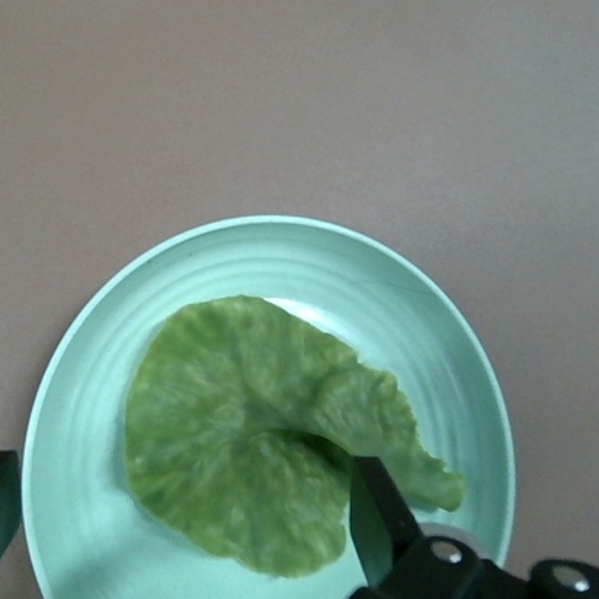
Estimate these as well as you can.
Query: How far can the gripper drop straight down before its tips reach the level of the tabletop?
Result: About 72 millimeters
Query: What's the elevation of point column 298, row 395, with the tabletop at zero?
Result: About 18 millimeters
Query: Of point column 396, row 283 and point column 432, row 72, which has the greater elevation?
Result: Point column 396, row 283
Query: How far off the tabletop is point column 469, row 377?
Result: About 24 millimeters
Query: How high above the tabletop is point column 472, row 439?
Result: About 20 millimeters
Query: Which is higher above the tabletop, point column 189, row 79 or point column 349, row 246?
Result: Point column 349, row 246
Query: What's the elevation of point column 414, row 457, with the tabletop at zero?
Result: About 22 millimeters
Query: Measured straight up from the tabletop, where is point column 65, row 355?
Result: About 25 millimeters
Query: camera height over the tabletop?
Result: About 244 millimeters
